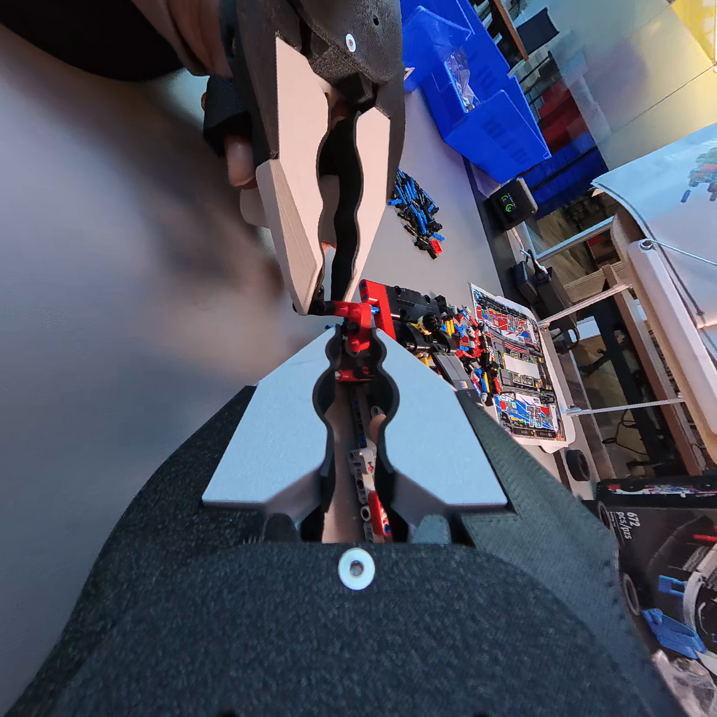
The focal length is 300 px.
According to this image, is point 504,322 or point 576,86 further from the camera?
point 576,86

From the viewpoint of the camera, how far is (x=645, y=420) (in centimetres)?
132.9

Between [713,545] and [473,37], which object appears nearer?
[713,545]

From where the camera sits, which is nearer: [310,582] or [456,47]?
[310,582]

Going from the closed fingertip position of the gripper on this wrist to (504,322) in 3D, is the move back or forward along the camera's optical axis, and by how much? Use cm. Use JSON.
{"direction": "forward", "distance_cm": 26.9}

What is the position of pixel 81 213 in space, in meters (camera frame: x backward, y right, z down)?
(-0.135, -0.124, -0.065)

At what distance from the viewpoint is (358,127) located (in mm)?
141

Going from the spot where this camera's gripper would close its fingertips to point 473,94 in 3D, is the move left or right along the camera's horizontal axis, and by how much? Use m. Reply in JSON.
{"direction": "right", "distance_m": 0.233}

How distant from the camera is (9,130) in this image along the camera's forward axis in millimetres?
127

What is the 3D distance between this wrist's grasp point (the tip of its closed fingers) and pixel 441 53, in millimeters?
488

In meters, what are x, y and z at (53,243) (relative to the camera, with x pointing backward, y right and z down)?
(-0.125, -0.127, -0.048)

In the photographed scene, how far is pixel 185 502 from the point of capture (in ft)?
0.207

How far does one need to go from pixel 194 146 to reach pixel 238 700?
0.797ft

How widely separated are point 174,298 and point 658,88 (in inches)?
201.73

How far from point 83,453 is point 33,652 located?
0.058 metres

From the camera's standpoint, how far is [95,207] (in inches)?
5.50

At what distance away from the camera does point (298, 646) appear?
41 mm

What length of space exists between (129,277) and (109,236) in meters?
0.021

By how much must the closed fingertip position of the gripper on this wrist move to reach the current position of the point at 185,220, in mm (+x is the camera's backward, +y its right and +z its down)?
(-14, -96, -62)

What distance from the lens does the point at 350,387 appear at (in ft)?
0.652

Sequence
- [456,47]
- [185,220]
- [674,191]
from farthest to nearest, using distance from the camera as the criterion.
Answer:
[456,47] → [674,191] → [185,220]

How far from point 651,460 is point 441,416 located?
176.4cm

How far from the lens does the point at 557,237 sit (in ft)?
15.847

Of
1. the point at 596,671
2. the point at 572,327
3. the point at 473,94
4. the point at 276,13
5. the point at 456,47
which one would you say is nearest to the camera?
the point at 596,671

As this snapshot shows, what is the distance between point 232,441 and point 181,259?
0.411 ft

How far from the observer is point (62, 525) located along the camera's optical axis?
0.336 ft

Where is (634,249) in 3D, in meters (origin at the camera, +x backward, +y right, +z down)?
(-0.338, 0.311, -0.123)
